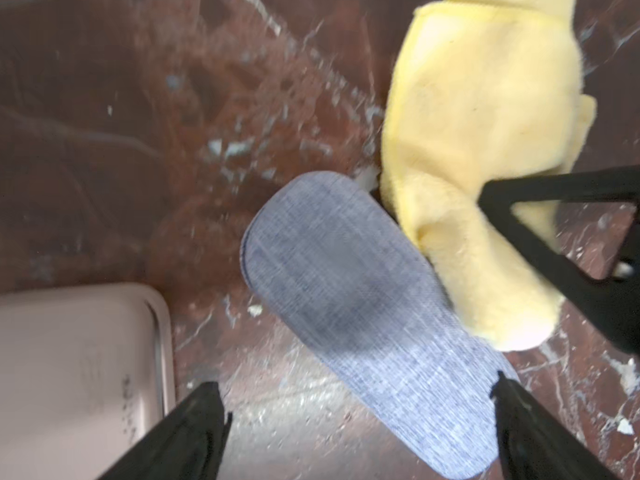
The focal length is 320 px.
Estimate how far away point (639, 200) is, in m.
0.116
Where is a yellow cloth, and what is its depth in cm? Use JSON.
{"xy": [483, 110], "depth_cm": 14.7}
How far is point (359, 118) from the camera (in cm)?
16.3
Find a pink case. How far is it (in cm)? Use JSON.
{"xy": [32, 378], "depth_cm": 10.5}
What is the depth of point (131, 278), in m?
0.138
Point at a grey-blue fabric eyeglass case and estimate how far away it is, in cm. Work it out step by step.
Position in the image: (357, 304)
Endpoints: (335, 373), (437, 280)
Size in the image = √((437 − 335)² + (373 − 280)²) = 138 px
Real size ≈ 5.8 cm
Distance = focal length × real size / size in the image = 320 × 5.8 / 138 = 13.4 cm
